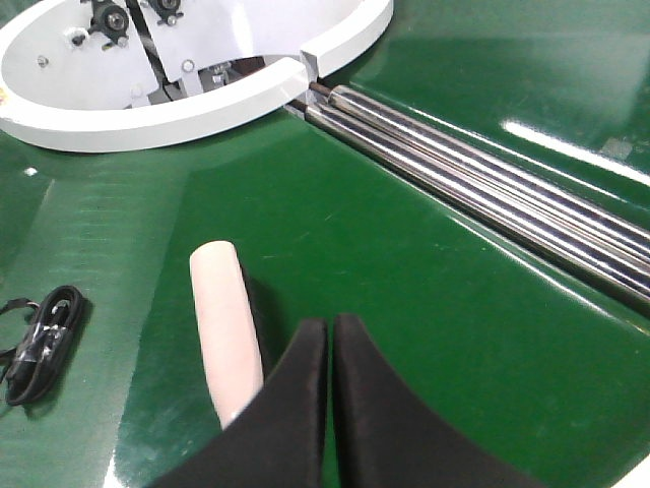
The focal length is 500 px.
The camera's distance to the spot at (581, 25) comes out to 0.682 m.
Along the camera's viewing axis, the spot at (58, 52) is 0.857 m out.
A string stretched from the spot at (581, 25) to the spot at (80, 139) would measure 0.659 m.
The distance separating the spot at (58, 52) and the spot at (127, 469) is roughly 0.760 m.
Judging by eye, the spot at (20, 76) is 0.751 m from the camera.
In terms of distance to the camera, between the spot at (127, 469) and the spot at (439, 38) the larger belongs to the spot at (439, 38).
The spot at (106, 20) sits 0.910 m from the camera.
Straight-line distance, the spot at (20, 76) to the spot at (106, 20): 0.226 m.
